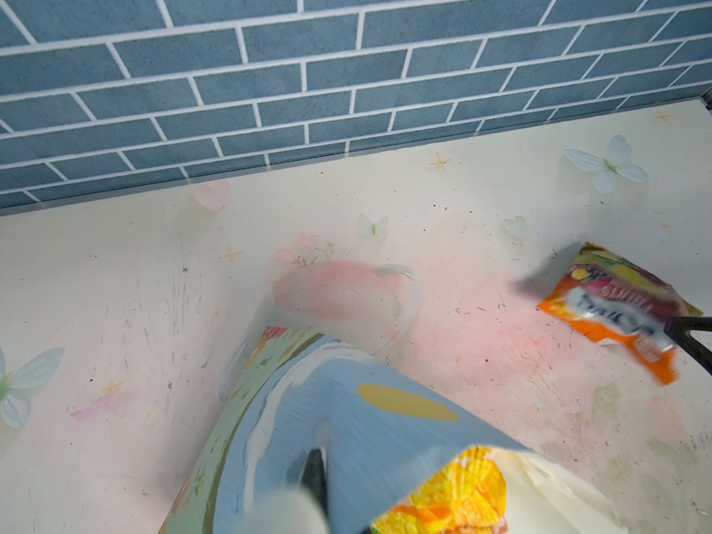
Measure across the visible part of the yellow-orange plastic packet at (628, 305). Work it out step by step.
Physical size ≈ 8.8 cm
Edge pixels: (607, 342), (649, 272)
Apparent size = √((649 - 607)² + (342 - 272)²) = 82 px
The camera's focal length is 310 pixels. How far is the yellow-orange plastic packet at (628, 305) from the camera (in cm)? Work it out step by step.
Depth = focal length × physical size / apparent size = 310 × 8.8 / 82 = 33.3 cm
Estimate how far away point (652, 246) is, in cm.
42.1
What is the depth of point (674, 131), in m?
0.486
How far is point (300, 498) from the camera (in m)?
0.070
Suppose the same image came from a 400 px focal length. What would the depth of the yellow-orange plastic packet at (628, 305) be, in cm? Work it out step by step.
Depth = focal length × physical size / apparent size = 400 × 8.8 / 82 = 42.9 cm
